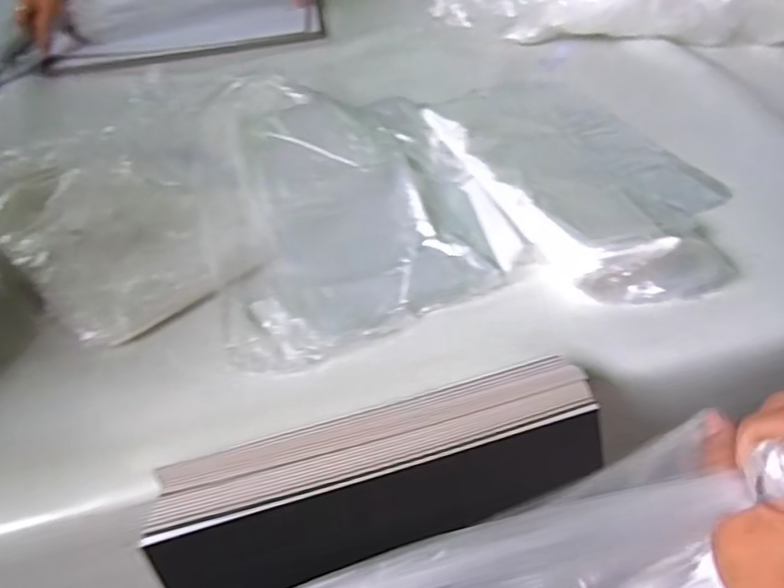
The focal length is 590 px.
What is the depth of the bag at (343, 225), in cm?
53.9
